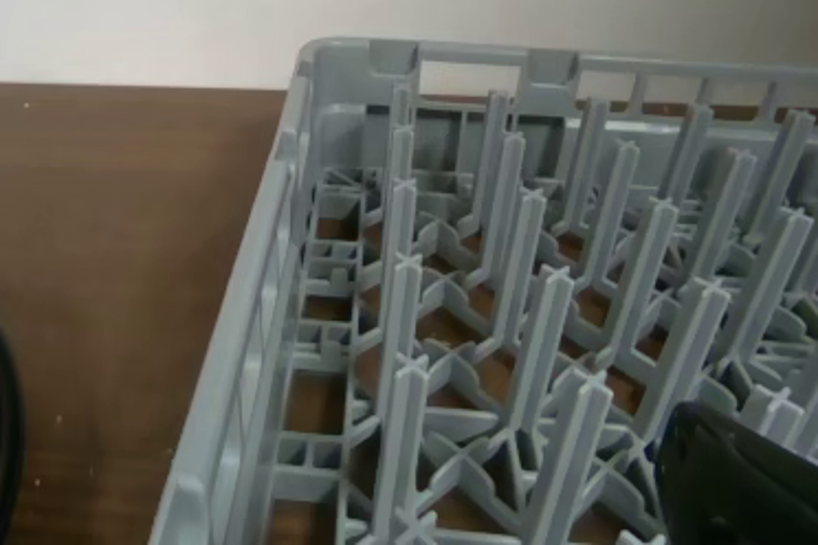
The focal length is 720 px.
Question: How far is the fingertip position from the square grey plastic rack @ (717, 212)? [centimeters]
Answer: 36.8 cm

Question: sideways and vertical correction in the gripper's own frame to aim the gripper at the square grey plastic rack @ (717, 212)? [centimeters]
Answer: right 22.3 cm; down 10.8 cm

